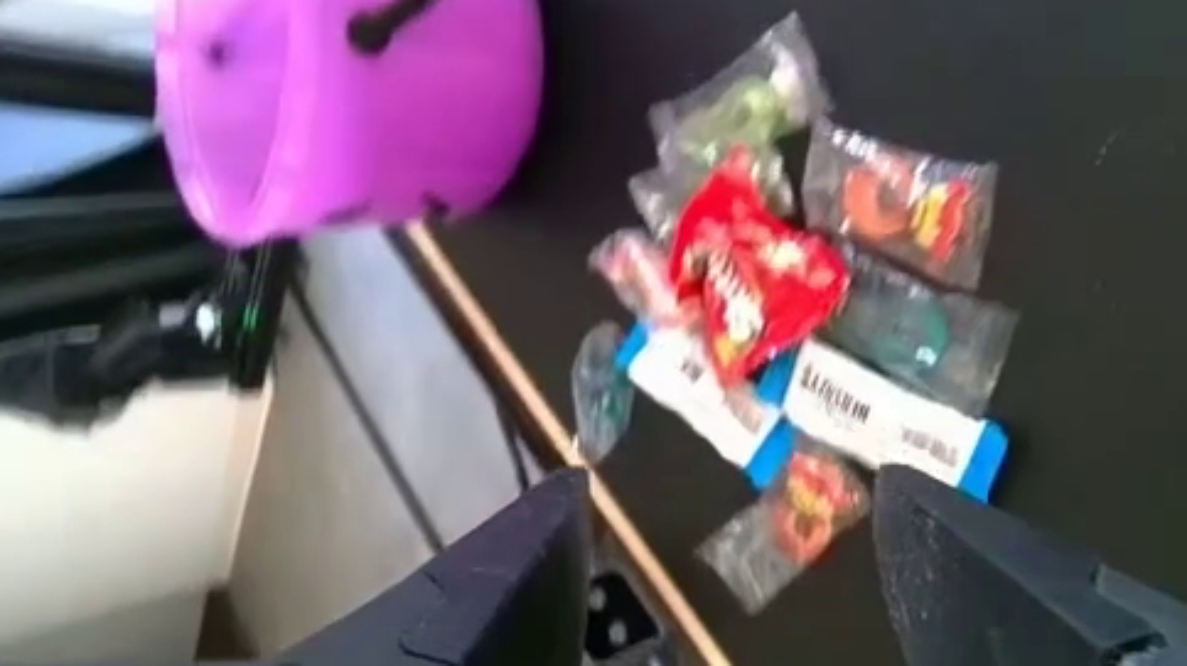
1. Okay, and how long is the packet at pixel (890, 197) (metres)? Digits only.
0.068
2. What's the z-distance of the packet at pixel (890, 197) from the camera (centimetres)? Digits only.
26.9
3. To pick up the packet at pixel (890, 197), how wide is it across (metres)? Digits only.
0.035
